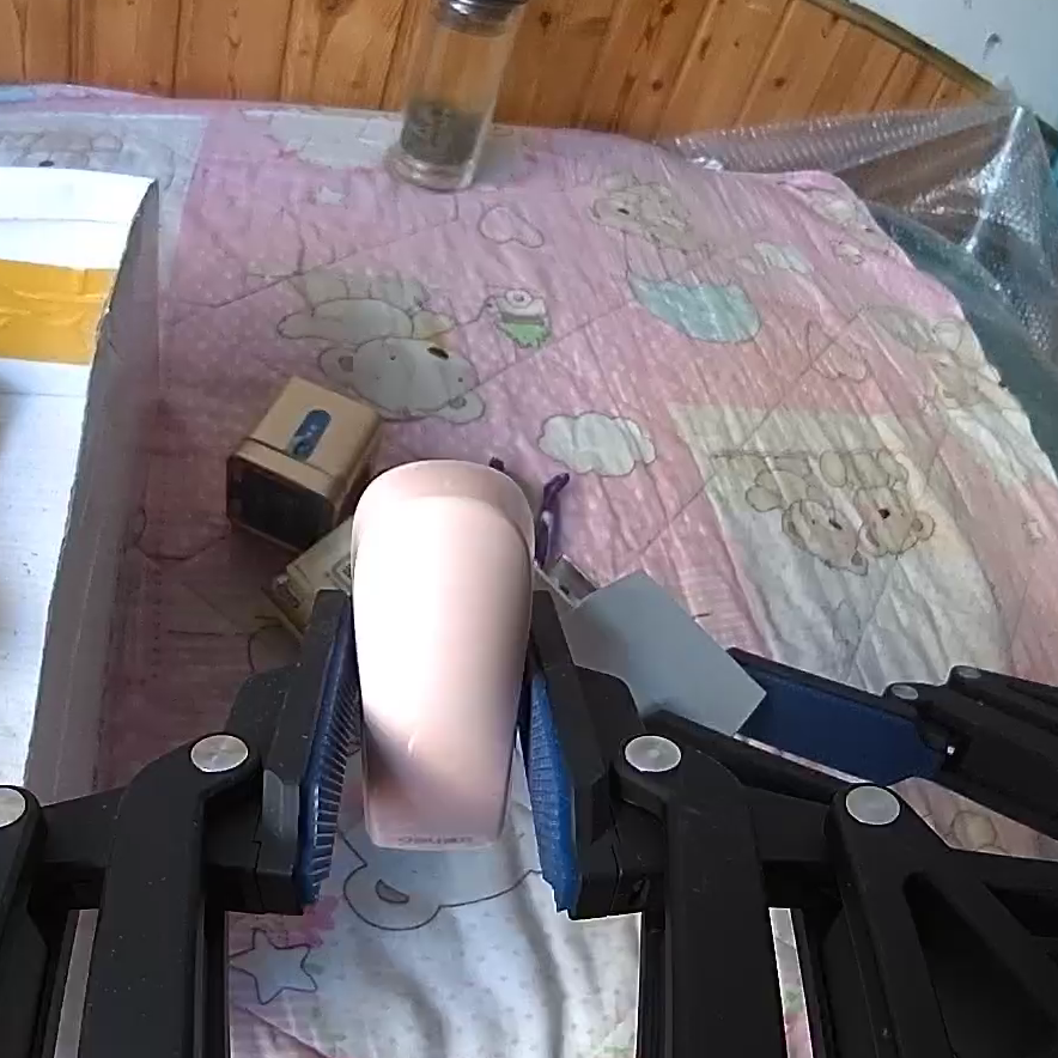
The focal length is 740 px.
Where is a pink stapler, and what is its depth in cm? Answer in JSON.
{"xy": [439, 533], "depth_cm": 9.1}
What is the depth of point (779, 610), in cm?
33.4
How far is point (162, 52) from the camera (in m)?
0.52
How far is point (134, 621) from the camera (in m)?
0.26
